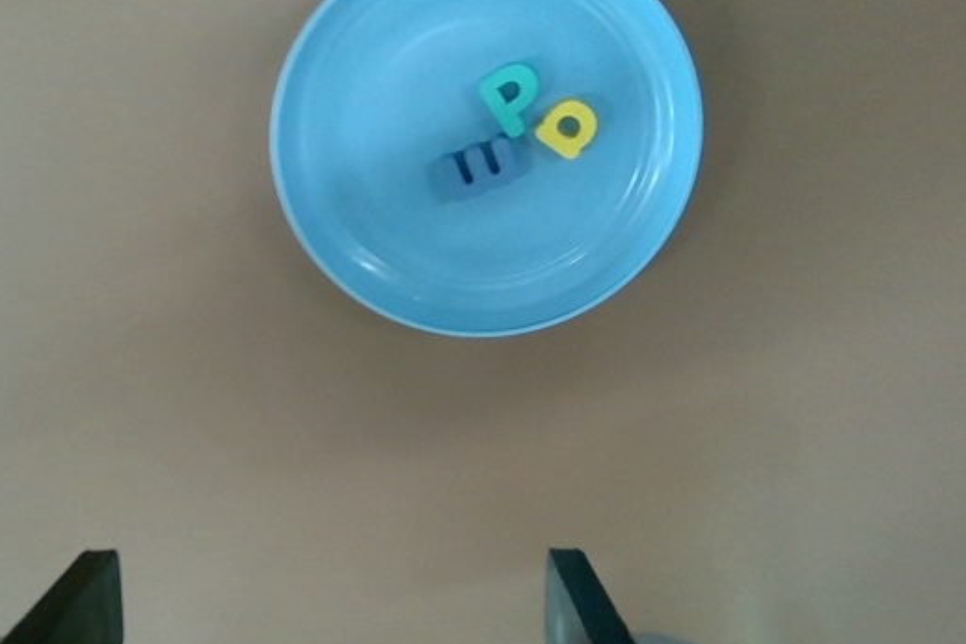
Vertical misalignment, gripper frame, to the blue plate at (341, 45): how much and which way (cm)?
Approximately 16.0 cm up.

Given the gripper's current pointing direction, how far ahead of the fingertips is the blue plate at (341, 45) (cm)?
About 18.1 cm along the axis.

